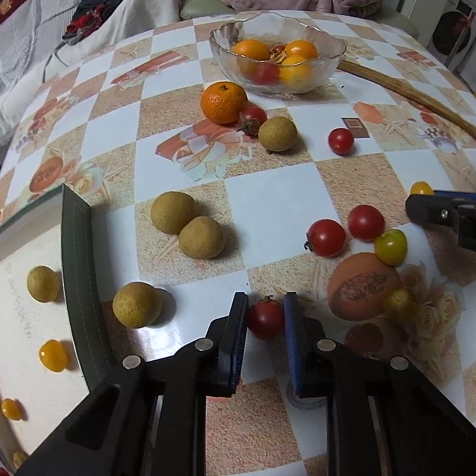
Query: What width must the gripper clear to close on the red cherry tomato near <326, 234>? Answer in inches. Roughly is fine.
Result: ~1 inch.
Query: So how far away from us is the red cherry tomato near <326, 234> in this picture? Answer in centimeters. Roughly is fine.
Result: ~13 centimeters.
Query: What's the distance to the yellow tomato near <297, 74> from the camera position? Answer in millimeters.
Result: ~153 millimeters.
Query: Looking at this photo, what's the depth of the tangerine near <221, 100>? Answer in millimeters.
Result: ~151 millimeters.
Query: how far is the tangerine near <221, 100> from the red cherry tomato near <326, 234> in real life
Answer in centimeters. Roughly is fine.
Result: ~12 centimeters.
